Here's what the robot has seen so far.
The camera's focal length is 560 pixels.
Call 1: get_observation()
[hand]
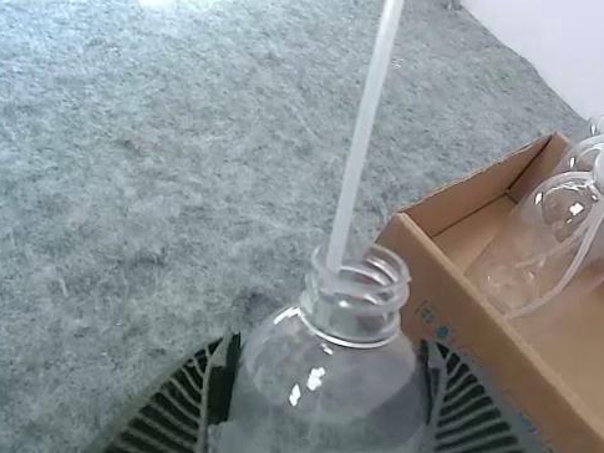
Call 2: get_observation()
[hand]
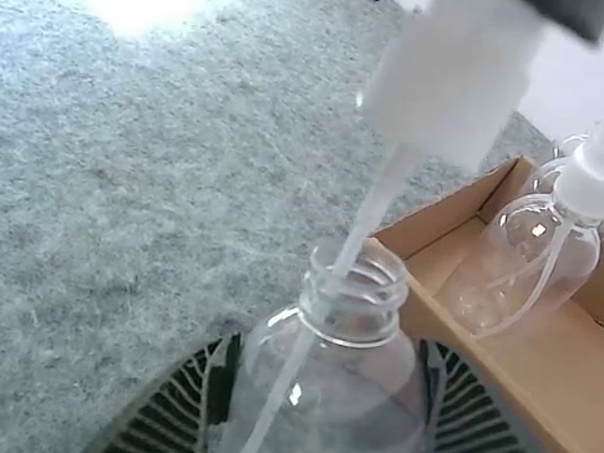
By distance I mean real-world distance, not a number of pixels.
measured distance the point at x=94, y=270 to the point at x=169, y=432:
7.7 inches
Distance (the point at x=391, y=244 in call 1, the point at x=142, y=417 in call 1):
7.1 inches
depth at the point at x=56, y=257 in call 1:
10.2 inches
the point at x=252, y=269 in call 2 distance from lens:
12.1 inches
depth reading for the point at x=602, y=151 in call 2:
7.7 inches
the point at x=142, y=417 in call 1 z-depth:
3.8 inches
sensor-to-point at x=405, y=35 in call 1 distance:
20.7 inches
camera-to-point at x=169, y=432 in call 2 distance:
3.8 inches
